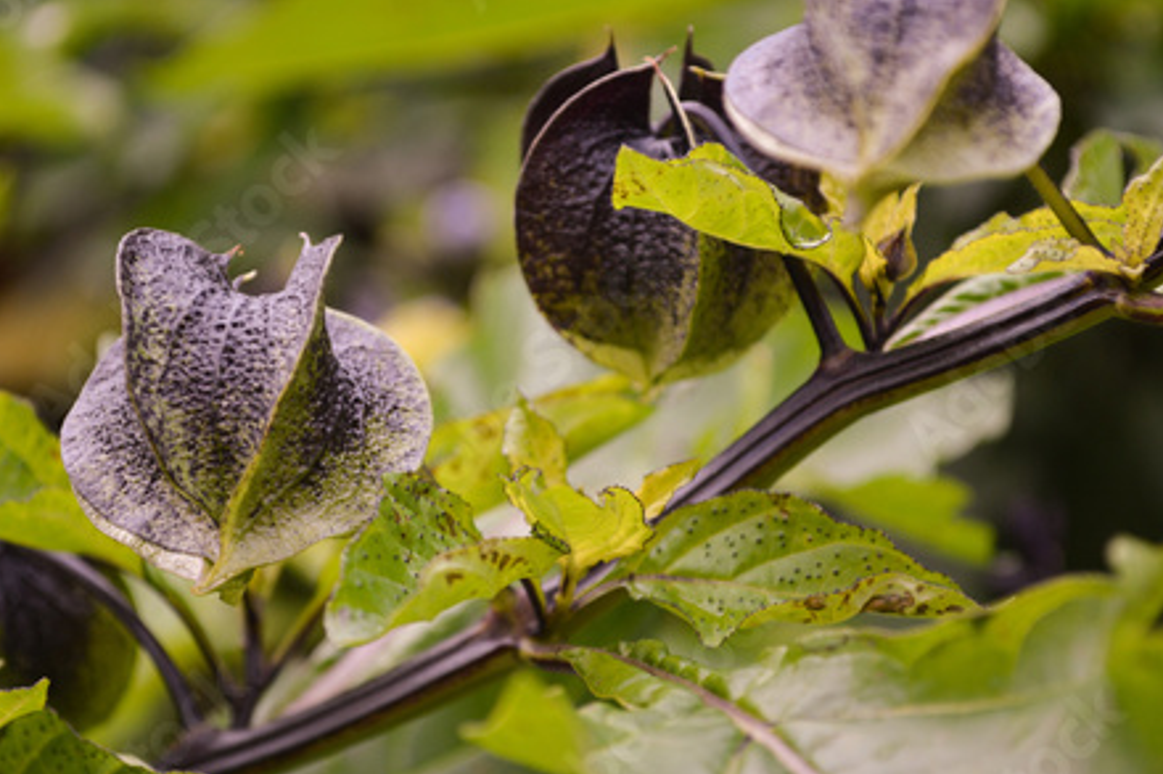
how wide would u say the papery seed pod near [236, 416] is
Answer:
About 2.9cm
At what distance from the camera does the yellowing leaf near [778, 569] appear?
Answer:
About 15.4cm
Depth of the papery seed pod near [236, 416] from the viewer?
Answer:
About 15.0cm
